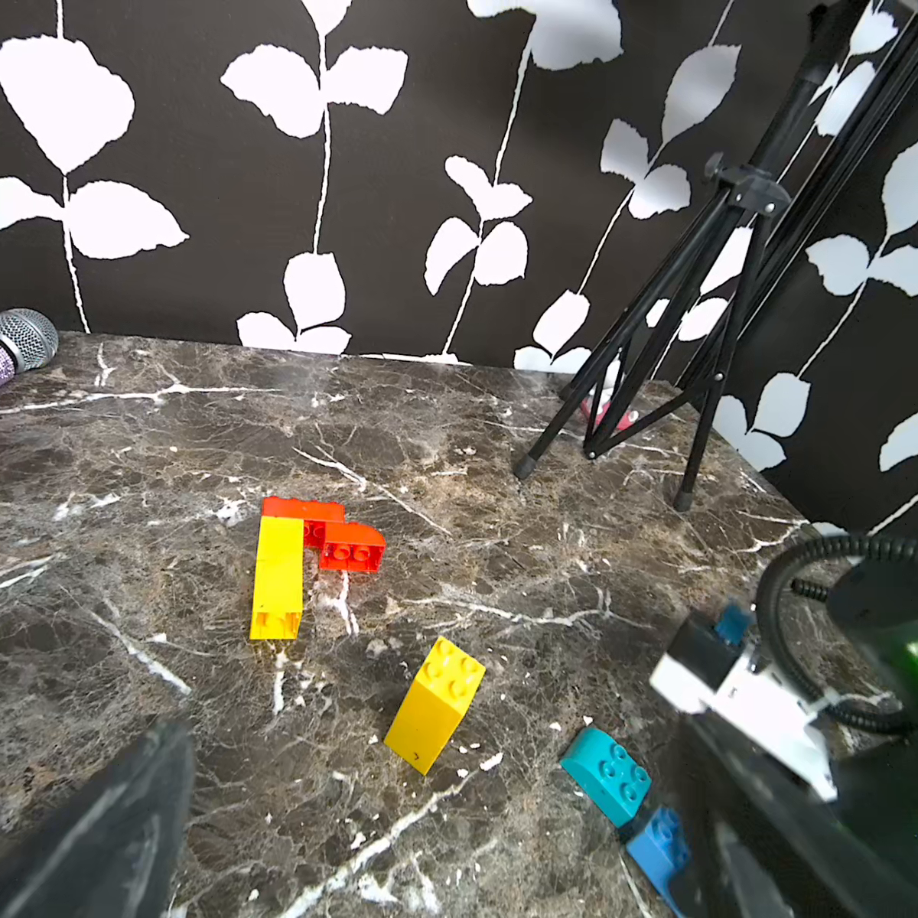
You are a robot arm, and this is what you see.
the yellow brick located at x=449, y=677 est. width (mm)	32
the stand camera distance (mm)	438
